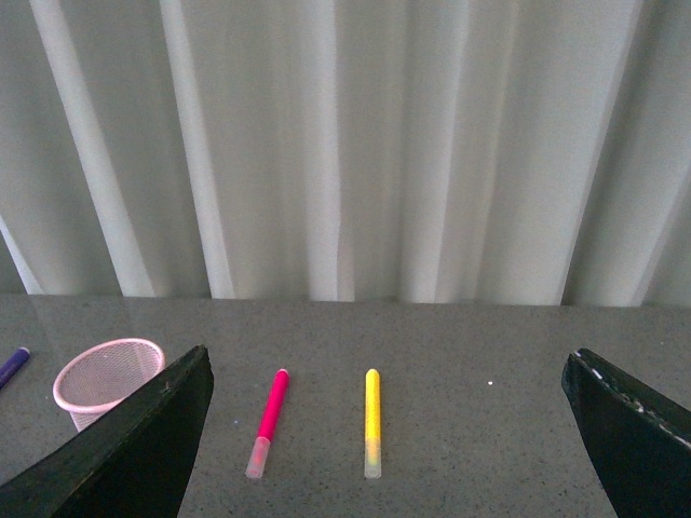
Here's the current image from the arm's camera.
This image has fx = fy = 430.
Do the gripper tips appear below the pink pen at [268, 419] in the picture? no
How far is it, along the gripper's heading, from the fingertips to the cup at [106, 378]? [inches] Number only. 8.5
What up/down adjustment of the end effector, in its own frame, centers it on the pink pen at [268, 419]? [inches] 11.4 down
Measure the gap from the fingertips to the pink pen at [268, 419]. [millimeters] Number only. 378
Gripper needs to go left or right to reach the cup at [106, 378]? left
